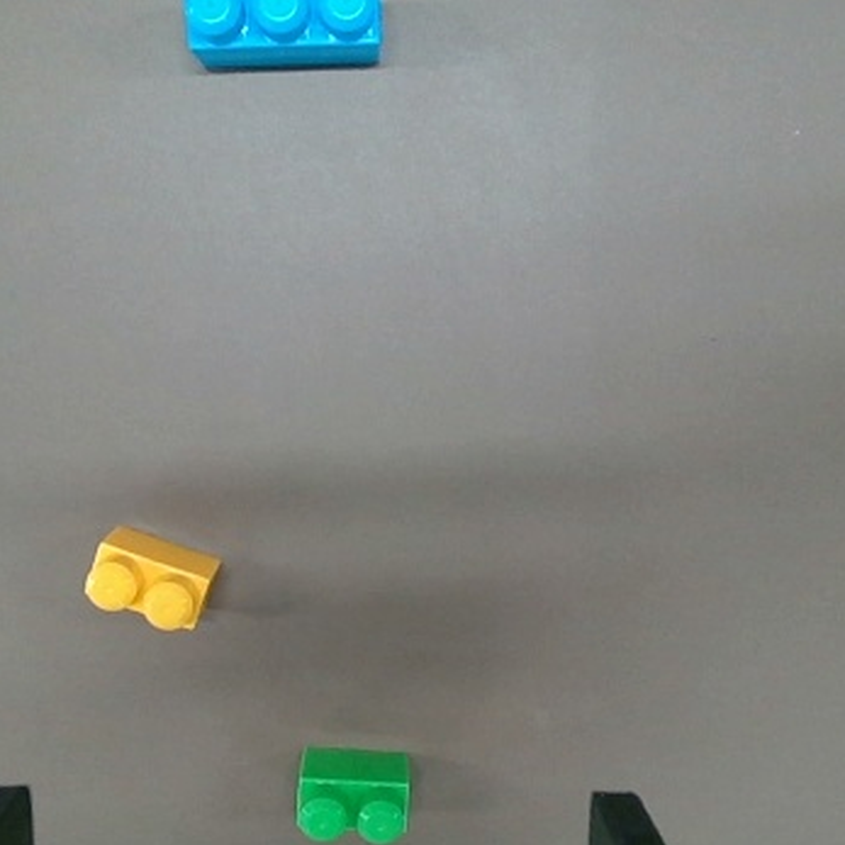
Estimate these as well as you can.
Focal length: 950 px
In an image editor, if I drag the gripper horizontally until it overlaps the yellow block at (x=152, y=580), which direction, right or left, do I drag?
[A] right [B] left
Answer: B
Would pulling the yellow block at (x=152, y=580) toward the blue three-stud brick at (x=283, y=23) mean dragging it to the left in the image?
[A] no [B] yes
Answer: A
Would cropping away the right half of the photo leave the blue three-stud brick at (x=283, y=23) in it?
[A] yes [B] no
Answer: A
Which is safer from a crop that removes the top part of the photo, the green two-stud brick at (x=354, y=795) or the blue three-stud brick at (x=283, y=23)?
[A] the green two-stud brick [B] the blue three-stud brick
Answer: A
